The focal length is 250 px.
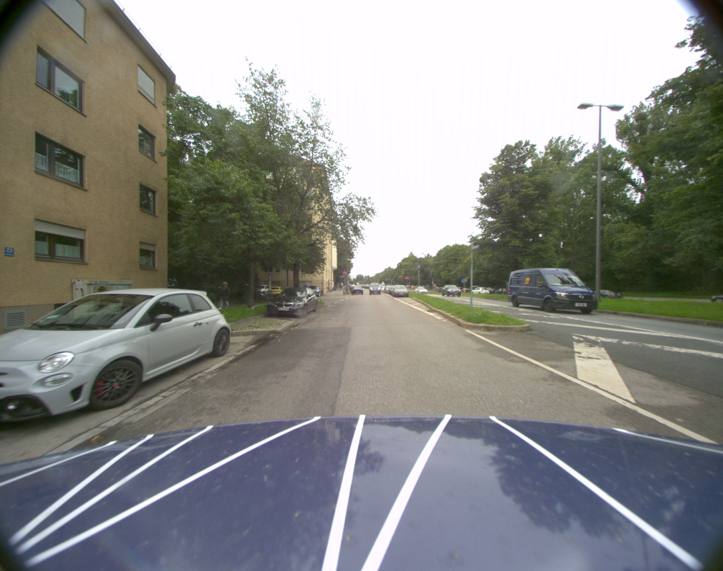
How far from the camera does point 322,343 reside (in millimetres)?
7447

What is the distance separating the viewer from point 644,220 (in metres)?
39.6

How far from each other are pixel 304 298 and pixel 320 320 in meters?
1.99

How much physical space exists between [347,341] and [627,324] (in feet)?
35.4

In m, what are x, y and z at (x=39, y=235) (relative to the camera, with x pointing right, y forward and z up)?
(-10.39, 8.15, 1.70)

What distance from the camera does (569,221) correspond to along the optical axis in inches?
1692

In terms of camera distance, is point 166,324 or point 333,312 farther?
point 333,312

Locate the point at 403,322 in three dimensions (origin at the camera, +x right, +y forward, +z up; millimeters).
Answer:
(1697, 10629, -1413)

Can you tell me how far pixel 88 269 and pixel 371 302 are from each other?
1635 cm

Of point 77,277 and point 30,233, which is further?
point 77,277

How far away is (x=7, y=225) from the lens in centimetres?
733

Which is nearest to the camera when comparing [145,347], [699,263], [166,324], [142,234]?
[145,347]

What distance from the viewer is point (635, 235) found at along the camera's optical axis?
1323 inches

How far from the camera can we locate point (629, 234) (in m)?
33.8

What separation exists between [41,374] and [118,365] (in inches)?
24.0

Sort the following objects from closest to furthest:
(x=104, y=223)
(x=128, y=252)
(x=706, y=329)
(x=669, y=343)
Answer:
(x=669, y=343) → (x=706, y=329) → (x=104, y=223) → (x=128, y=252)

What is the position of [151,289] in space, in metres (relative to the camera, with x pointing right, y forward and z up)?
(-10.58, 12.68, -0.08)

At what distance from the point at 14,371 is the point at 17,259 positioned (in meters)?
8.38

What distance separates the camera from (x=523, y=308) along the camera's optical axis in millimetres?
16183

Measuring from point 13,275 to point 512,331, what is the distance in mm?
14743

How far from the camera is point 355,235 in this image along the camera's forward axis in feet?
73.2

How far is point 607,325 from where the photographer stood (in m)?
9.41

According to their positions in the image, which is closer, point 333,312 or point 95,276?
point 95,276
